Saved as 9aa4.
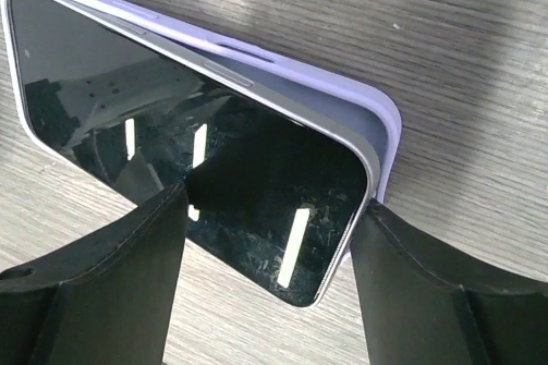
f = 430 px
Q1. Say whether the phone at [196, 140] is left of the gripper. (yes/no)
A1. yes

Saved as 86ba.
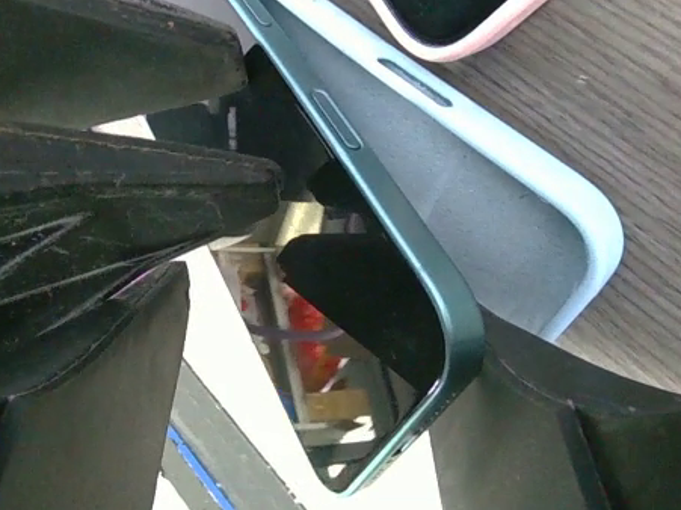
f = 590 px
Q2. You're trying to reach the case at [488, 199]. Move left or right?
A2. right

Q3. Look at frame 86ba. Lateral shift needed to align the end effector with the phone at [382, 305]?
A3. 17 mm right

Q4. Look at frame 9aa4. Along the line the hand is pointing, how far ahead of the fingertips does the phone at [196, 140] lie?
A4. 8 mm

